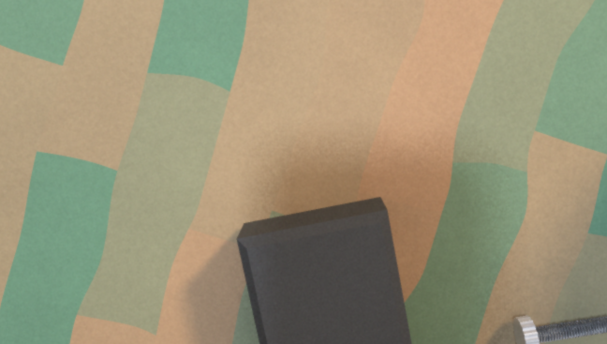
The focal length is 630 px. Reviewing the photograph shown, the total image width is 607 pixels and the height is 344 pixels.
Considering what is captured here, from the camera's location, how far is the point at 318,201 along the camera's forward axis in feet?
0.365

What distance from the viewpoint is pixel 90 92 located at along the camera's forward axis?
0.357 feet

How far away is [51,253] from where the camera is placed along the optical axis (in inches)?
4.47

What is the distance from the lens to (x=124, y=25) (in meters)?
0.107

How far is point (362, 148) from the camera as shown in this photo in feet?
0.359

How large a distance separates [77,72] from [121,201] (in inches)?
0.91

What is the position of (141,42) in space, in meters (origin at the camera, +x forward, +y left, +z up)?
(0.107, 0.027, 0.022)

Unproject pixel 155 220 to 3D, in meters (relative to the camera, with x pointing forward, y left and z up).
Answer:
(0.112, 0.026, -0.009)

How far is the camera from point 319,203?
0.111m

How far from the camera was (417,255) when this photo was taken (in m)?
0.112

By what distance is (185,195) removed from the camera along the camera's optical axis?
11.1 centimetres

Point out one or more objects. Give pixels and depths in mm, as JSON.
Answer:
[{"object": "bolt", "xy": [556, 332], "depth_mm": 109}, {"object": "block", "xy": [329, 299], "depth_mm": 100}]
